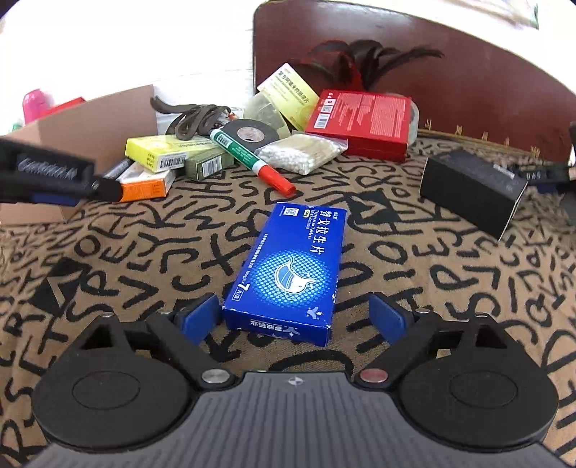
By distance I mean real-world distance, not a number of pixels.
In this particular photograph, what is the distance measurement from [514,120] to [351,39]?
409 millimetres

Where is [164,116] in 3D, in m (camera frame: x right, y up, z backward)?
(-0.249, 0.222, -0.437)

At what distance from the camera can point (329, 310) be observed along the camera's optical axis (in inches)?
5.10

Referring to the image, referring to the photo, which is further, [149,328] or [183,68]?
[183,68]

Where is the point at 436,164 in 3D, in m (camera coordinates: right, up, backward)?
(0.138, 0.067, -0.231)

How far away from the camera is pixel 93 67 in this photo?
0.351 meters

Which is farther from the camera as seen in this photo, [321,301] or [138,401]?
[321,301]

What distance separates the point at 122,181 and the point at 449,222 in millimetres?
332

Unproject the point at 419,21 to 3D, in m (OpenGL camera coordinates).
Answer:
(0.219, 0.374, -0.328)

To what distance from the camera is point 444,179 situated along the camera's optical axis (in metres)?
0.230

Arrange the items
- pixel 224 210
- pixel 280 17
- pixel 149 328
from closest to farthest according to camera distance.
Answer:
pixel 149 328
pixel 224 210
pixel 280 17

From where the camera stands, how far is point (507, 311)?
0.442 ft

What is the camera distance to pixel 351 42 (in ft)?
1.191

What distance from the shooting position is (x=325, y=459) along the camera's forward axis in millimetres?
33

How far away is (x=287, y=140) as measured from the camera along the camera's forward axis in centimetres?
32.2

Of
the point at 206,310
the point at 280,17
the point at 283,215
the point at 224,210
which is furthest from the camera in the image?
the point at 280,17

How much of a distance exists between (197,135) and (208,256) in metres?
0.203

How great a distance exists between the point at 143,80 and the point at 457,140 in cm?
62.0

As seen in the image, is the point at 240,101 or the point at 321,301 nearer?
the point at 321,301

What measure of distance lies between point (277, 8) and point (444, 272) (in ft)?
1.471

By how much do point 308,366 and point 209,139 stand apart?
29.6 cm

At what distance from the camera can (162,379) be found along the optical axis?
0.051 metres

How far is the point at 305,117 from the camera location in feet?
1.383
